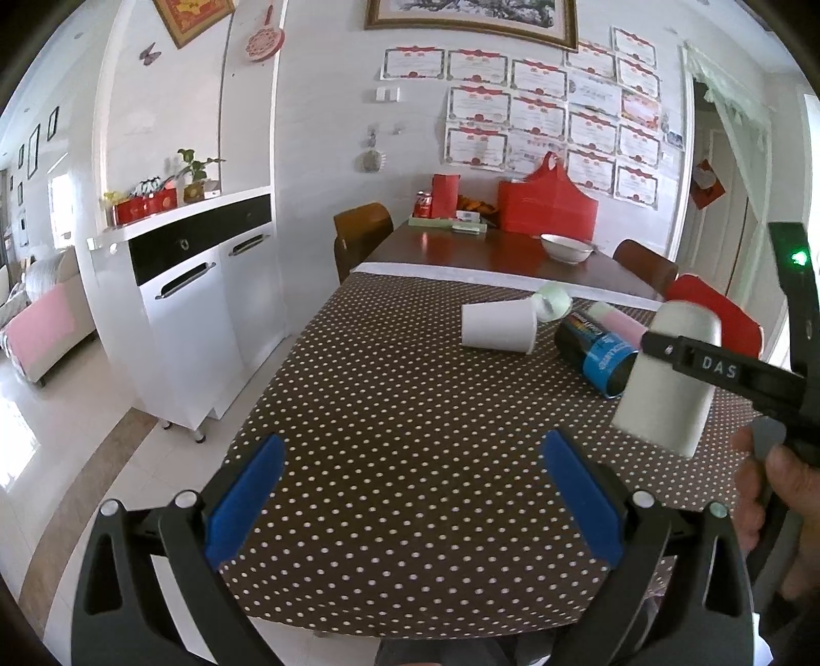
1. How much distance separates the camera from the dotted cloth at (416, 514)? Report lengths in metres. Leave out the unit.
0.210
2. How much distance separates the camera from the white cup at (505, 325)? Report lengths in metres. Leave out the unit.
0.369
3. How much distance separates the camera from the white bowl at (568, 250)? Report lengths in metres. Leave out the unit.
0.818
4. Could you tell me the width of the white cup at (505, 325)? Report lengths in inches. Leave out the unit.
2.4
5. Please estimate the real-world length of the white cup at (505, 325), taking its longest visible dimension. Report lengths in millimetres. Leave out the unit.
91
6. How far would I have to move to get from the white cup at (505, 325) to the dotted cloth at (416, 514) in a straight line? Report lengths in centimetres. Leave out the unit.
24.3
